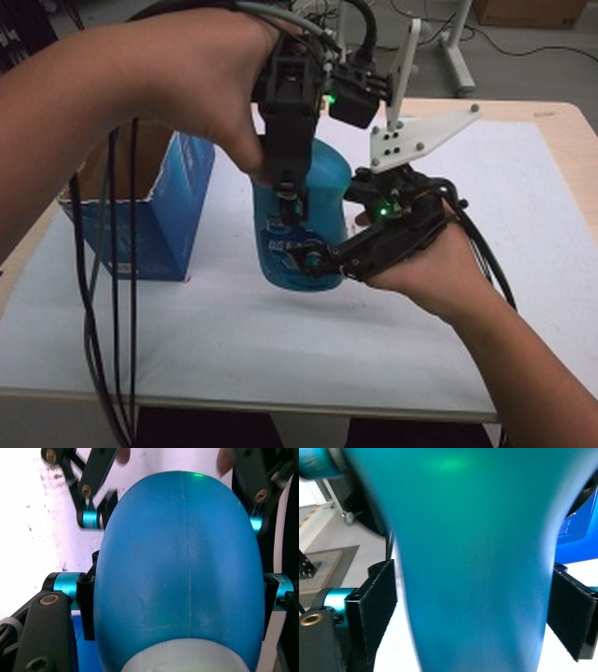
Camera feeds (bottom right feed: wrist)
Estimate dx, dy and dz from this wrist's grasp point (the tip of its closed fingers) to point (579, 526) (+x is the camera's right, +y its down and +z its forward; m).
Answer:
(0.166, -0.051, 0.157)

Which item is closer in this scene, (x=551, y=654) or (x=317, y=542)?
(x=551, y=654)

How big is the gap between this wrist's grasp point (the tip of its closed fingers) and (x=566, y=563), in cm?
26.6

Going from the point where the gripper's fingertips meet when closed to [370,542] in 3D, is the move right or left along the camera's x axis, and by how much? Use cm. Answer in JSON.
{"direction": "left", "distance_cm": 65.4}

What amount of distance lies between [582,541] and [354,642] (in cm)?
31.7

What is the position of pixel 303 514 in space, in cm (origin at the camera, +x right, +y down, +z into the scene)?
(-171.8, -53.6, 233.3)

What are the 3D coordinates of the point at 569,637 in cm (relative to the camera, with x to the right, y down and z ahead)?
(4.4, 2.8, 7.5)

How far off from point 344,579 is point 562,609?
1497mm

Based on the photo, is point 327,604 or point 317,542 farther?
point 317,542

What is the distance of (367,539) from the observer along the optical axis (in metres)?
1.71

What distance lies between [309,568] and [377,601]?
5.398 feet

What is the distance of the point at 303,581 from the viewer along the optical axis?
1.36 m

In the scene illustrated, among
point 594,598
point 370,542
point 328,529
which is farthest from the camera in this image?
point 328,529

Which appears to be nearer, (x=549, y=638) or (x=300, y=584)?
(x=549, y=638)

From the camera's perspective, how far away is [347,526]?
195.0 centimetres

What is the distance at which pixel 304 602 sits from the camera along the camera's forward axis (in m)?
1.22

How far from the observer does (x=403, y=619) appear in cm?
28.1

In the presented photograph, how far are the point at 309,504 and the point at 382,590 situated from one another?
3130 mm

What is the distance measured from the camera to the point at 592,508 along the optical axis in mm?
254

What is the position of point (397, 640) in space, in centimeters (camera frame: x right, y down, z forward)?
(-6.5, 10.4, 25.8)

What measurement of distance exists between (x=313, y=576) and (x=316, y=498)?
1576mm

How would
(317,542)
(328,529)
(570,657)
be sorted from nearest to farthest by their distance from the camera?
(570,657), (317,542), (328,529)

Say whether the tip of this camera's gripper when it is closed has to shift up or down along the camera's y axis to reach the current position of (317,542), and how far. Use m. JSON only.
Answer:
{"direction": "up", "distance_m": 0.163}

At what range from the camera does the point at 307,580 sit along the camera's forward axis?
135.7 centimetres

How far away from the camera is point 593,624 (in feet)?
0.22

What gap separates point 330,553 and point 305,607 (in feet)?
1.75

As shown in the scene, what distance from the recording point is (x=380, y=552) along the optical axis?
154.9cm
